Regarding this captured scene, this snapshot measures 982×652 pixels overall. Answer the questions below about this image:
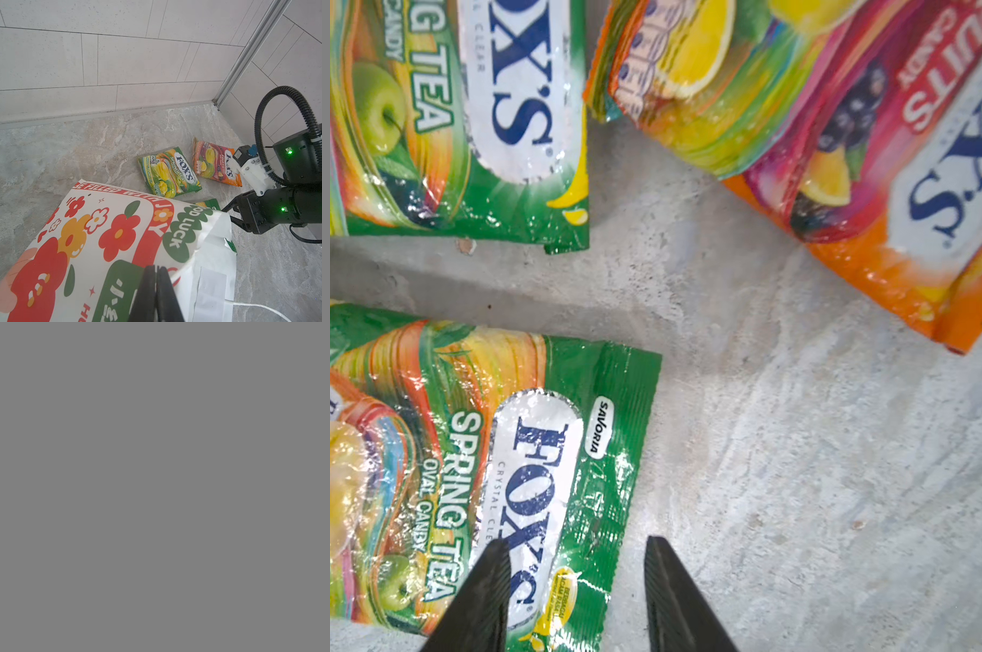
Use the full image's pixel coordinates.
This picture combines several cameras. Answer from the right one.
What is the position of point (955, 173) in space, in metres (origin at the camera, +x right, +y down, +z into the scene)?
(0.091, -0.044, 0.144)

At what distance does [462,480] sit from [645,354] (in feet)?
0.267

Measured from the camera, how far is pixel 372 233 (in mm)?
116

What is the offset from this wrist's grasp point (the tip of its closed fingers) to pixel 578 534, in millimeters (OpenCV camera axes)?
(-10, 24, 55)

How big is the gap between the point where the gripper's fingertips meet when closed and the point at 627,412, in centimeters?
5.7

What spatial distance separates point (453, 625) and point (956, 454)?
0.200 meters

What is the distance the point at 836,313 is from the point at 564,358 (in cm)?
11.1

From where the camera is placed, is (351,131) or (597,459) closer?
(351,131)

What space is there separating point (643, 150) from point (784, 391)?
0.108 metres

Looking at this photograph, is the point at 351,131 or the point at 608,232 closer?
the point at 351,131

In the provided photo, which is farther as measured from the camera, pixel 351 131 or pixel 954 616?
pixel 954 616

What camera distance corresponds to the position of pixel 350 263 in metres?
0.128

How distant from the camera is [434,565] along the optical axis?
120 mm

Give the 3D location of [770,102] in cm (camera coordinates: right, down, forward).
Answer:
(3.1, -6.1, 12.3)

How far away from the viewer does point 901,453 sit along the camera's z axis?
0.177m

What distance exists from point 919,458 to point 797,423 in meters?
0.053

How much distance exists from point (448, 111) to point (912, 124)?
0.143m

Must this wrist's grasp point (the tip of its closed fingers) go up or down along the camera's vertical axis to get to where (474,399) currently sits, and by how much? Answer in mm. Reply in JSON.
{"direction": "up", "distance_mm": 32}

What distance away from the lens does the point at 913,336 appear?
17.4 centimetres

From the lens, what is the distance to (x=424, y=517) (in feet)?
0.382

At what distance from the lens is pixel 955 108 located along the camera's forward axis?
0.453 ft

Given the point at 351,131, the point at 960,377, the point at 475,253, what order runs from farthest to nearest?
the point at 960,377 > the point at 475,253 > the point at 351,131

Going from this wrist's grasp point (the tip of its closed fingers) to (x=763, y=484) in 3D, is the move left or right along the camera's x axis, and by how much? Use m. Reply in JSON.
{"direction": "right", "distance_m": 0.066}

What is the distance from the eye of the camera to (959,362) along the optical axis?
178 millimetres

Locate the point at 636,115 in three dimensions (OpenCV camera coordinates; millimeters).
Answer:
(-9, -65, 128)

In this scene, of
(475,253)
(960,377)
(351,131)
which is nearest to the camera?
(351,131)

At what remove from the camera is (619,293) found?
0.150 m
